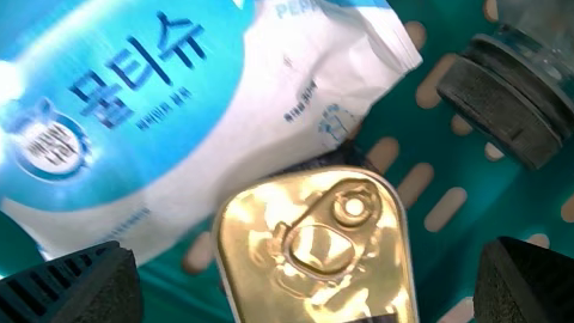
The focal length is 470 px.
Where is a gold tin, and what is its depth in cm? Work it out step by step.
Location: (315, 249)
Edges: (235, 318), (412, 289)
Apparent size = sqrt((412 - 235)**2 + (318 - 289)**2) = 179 px
Real size ~ 5.7 cm
Distance = focal length * real size / apparent size = 470 * 5.7 / 179 = 15.0 cm
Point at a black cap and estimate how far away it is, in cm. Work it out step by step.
Location: (490, 85)
Edges: (458, 57), (561, 146)
Apparent size = sqrt((561 - 458)**2 + (146 - 57)**2) = 136 px
Real size ~ 3.8 cm
Distance = focal length * real size / apparent size = 470 * 3.8 / 136 = 13.1 cm
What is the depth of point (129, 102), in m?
0.118
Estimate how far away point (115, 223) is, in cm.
13.1
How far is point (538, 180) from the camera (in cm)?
17.2
